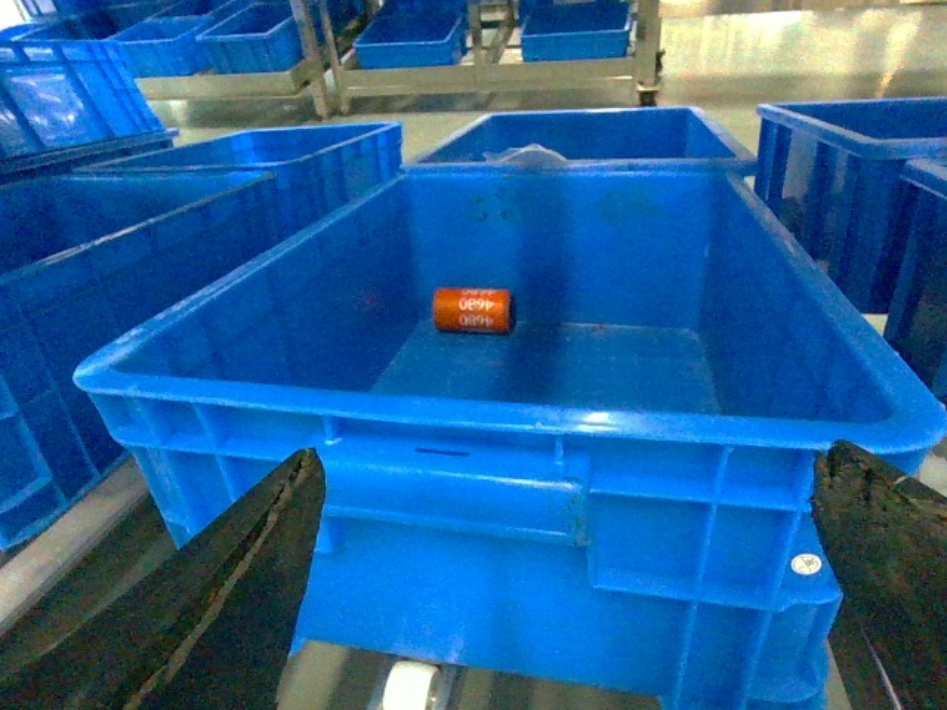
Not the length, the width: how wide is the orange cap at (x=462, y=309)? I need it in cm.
About 4.4 cm, judging by the image.
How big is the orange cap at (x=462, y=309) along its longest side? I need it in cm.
It measures roughly 8.3 cm.
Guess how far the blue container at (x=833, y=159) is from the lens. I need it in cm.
61.0 cm.
